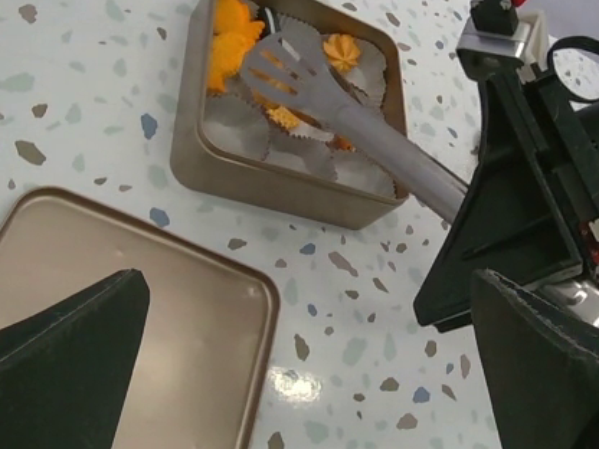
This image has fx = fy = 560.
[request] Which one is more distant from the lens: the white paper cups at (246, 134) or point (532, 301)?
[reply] the white paper cups at (246, 134)
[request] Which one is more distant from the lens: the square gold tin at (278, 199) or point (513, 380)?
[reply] the square gold tin at (278, 199)
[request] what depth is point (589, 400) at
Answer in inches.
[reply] 3 inches
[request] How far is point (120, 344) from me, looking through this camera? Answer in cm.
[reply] 13 centimetres
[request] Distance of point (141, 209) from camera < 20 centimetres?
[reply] no
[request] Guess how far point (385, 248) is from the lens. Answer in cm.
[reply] 49 centimetres
